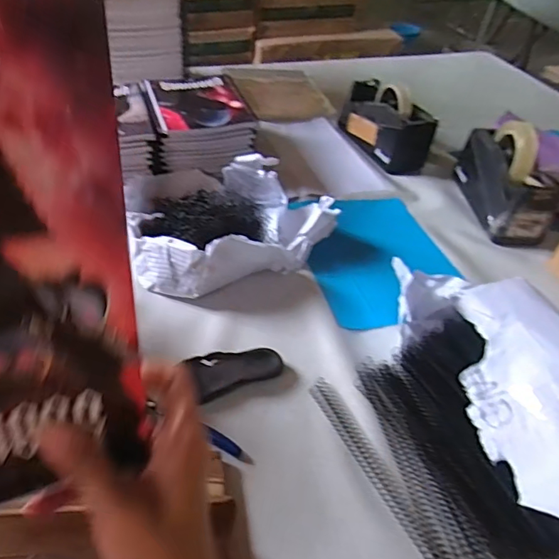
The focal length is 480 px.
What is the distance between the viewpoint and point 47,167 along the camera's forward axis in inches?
6.77

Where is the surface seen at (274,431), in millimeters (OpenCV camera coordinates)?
(-6, 160, 496)

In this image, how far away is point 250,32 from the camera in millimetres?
1824

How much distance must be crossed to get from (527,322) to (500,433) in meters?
0.115

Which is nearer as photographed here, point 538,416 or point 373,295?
point 538,416

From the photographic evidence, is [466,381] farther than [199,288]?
No

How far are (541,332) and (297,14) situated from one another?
66.39 inches

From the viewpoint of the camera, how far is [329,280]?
679 millimetres

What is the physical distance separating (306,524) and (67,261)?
0.349 meters

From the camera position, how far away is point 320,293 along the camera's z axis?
0.649m

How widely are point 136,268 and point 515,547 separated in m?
0.512

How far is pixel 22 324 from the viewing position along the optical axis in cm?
18.4

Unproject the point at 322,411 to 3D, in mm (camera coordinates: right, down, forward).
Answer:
(44, 143, 519)

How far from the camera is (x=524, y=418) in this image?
46.2 centimetres

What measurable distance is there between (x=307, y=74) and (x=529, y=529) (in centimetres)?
104.5

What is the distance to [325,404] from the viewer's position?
1.729 ft

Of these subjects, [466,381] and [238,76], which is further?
[238,76]

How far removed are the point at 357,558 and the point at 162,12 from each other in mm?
929

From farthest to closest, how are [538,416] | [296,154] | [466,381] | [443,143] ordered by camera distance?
1. [443,143]
2. [296,154]
3. [466,381]
4. [538,416]

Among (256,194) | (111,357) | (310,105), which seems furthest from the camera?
(310,105)

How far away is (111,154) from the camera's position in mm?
180

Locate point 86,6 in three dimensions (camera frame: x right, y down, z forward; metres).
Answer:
(-0.064, -0.089, 0.161)

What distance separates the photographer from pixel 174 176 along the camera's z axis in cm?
77.2
